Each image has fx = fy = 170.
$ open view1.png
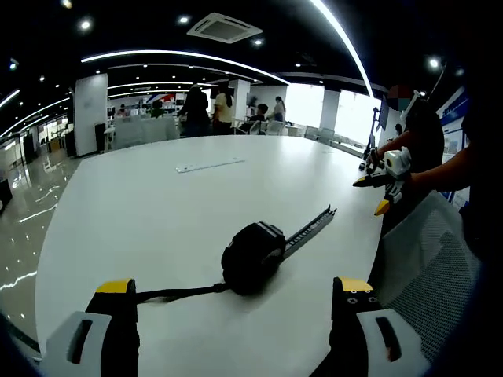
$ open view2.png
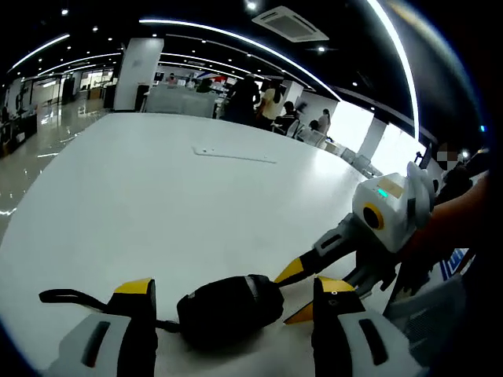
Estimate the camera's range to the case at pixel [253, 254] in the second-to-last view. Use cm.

roughly 17.7 centimetres

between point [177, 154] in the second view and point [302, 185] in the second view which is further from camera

point [302, 185] in the second view

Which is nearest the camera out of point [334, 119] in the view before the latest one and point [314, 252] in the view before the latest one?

point [314, 252] in the view before the latest one

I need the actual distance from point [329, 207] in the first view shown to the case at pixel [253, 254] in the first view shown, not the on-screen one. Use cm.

roughly 30.8 centimetres

